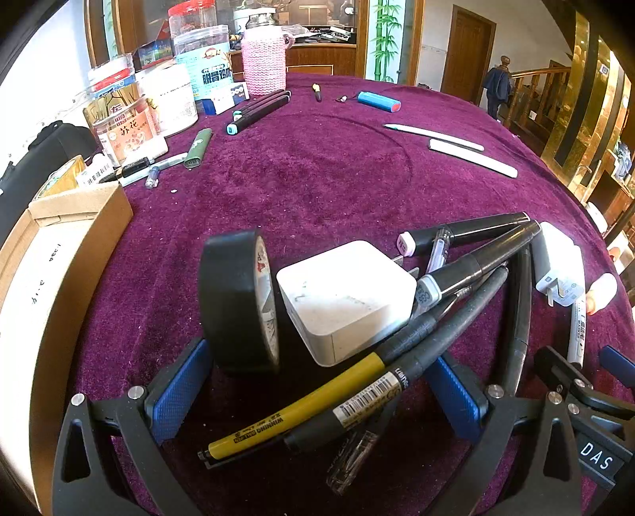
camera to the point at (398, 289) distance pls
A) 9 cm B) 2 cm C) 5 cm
A) 9 cm
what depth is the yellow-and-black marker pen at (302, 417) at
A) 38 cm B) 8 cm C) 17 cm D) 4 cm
B) 8 cm
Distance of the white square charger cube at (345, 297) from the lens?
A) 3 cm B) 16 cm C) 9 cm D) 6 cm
C) 9 cm
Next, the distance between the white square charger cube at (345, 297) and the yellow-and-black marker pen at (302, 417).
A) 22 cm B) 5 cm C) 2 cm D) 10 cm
B) 5 cm
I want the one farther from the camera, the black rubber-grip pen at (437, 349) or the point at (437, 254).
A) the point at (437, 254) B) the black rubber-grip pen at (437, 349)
A) the point at (437, 254)
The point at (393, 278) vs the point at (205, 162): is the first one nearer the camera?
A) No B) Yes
B) Yes
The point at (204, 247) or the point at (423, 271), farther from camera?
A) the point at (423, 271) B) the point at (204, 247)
A) the point at (423, 271)
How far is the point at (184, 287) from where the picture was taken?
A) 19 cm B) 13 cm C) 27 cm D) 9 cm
B) 13 cm
